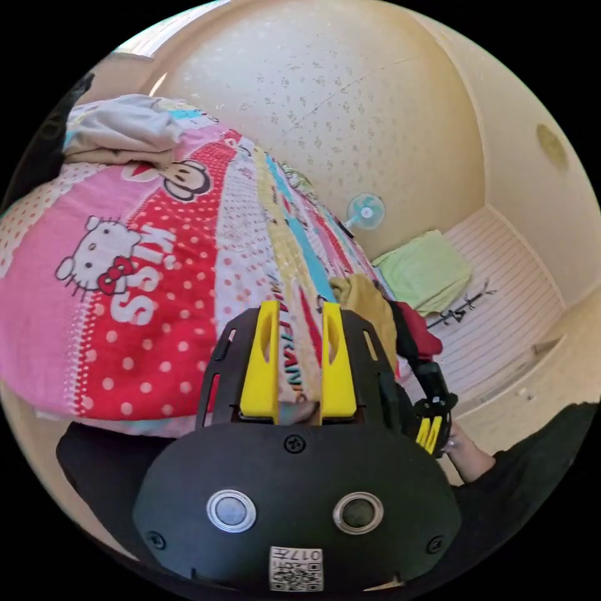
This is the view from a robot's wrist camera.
| distance from camera to the spot at pixel (355, 371) | 76 mm. |
| distance from camera to the spot at pixel (154, 259) | 125 mm. |
| camera-to-spot at pixel (279, 160) distance | 1192 mm. |
| the spot at pixel (268, 192) depth | 530 mm. |
| closest between the spot at pixel (293, 461) and the spot at pixel (431, 232) | The spot at pixel (293, 461). |
| the spot at pixel (416, 282) depth | 2074 mm. |
